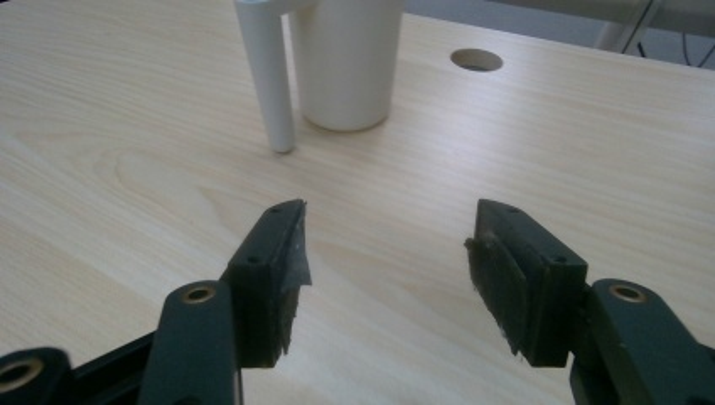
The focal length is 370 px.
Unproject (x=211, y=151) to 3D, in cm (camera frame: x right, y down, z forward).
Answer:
(-10.0, -3.5, 25.2)

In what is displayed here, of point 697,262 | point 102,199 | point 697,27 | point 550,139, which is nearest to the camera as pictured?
point 697,262

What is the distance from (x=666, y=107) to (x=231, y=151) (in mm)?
342

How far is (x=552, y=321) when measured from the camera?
0.071 meters

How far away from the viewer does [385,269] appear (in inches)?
7.35

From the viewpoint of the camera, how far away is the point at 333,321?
0.549 feet

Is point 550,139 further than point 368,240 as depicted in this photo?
Yes

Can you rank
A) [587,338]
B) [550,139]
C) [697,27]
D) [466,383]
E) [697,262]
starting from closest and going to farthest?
[587,338]
[466,383]
[697,262]
[550,139]
[697,27]

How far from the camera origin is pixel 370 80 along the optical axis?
0.237m

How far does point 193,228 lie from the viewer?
0.204 meters

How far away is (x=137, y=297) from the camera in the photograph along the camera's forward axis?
0.175 m

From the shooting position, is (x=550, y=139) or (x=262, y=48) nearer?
(x=262, y=48)

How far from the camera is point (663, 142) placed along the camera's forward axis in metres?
0.261

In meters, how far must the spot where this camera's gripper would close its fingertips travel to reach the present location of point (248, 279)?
0.053

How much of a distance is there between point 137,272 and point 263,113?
0.113 m

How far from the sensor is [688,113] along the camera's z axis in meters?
0.288

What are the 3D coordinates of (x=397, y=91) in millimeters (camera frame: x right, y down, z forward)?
(33, -92, 305)

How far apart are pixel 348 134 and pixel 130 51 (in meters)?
0.258

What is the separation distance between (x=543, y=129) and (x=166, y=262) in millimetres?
266

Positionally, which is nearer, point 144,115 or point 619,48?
point 144,115

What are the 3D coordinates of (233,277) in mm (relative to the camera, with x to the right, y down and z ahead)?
(-23, 14, 70)

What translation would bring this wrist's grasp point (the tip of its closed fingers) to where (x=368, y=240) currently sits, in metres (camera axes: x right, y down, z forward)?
(-0.003, 0.014, 0.087)

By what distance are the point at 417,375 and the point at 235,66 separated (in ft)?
0.997

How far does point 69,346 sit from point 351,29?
20.8 centimetres

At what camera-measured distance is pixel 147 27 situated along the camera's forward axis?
1.315 feet

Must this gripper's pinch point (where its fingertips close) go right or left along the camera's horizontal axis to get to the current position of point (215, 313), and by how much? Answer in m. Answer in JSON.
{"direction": "left", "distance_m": 0.033}

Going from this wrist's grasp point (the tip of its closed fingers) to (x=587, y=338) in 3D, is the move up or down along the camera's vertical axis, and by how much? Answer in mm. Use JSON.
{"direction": "down", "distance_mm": 19}
